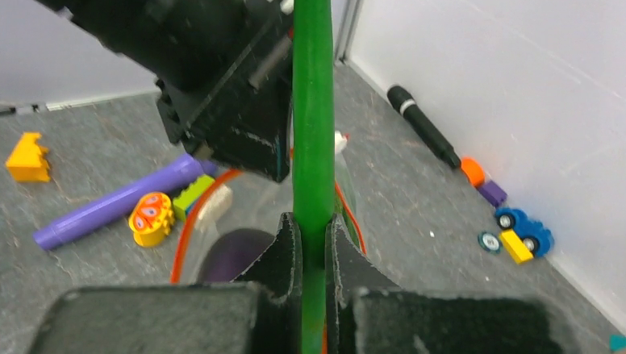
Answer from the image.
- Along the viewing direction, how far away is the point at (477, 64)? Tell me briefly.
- 59.4 centimeters, roughly.
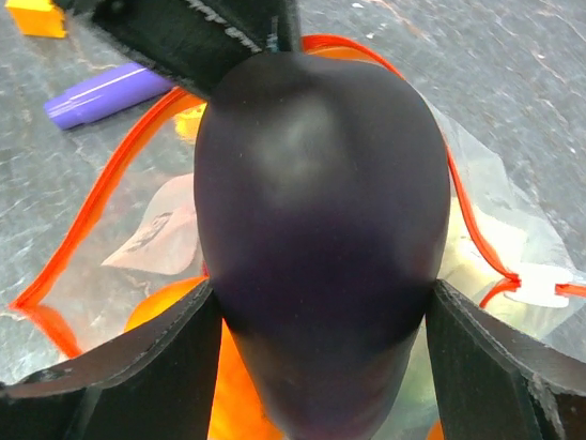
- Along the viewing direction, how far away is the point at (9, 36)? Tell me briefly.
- 46.6 centimeters, roughly.
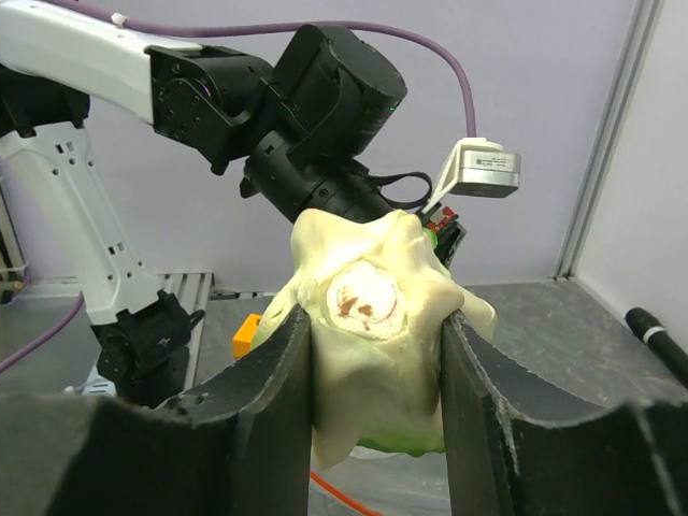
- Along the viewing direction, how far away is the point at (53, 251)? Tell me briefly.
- 79.2 centimeters, roughly.
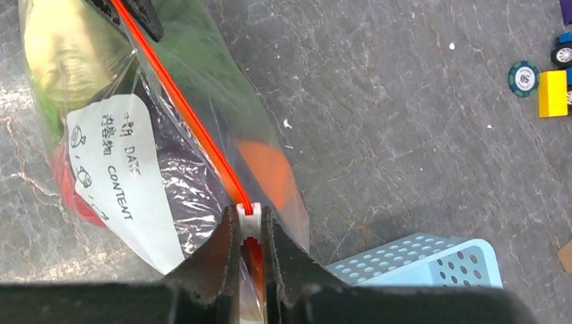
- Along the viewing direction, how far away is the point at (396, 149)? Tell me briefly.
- 40.1 centimeters, roughly.
